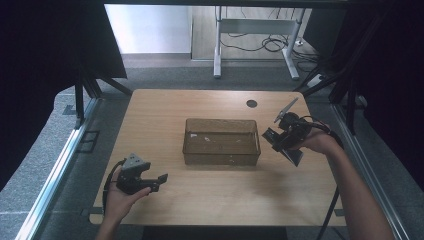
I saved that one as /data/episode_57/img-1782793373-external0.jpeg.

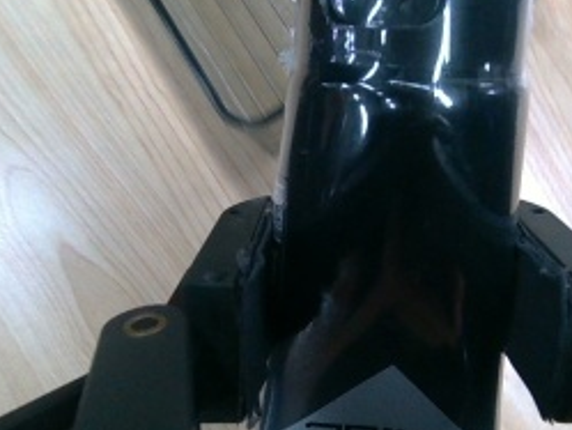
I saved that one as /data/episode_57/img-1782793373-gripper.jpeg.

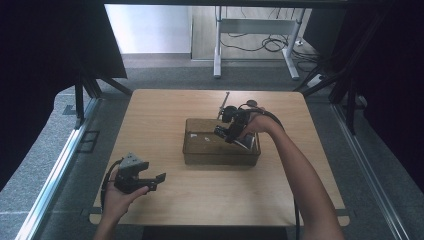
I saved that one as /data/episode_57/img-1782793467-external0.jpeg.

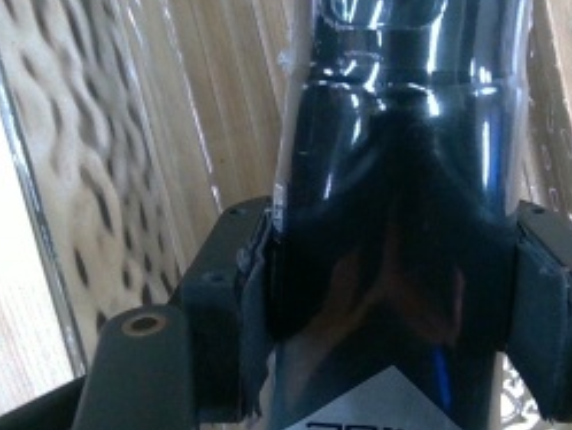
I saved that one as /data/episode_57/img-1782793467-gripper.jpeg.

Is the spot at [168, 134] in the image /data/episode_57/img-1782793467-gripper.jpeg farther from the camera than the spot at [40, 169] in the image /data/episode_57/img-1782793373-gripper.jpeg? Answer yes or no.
No

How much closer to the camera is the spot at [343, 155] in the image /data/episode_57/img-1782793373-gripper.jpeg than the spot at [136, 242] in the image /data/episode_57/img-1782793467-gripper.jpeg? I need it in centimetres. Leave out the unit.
8.5

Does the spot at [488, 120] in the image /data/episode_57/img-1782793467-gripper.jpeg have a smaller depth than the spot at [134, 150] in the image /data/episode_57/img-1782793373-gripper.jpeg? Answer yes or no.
Yes

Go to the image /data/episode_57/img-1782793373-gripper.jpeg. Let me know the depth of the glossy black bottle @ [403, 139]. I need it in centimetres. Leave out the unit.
7.0

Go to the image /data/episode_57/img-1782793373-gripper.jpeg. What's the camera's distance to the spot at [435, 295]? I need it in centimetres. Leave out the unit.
7.2

